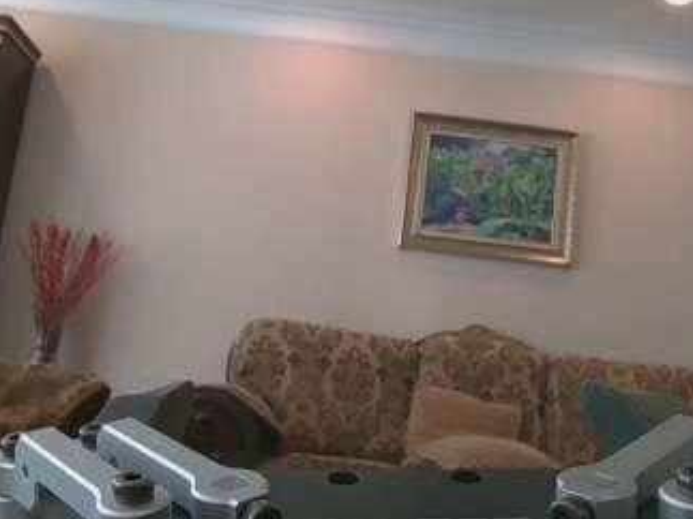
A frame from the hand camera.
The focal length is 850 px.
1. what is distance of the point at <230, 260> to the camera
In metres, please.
It's 3.778 metres away.
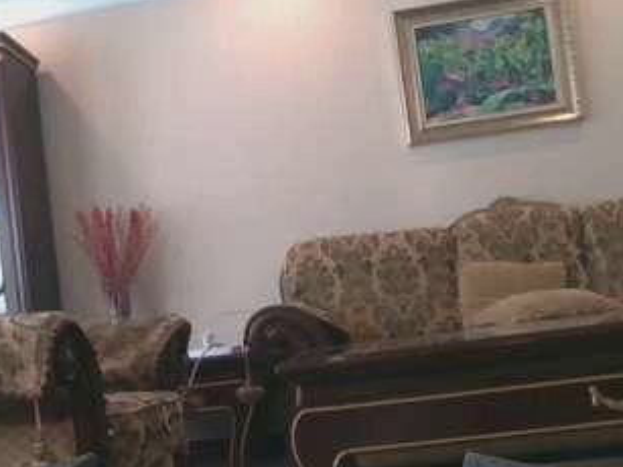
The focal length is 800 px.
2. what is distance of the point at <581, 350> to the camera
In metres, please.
It's 1.606 metres away.
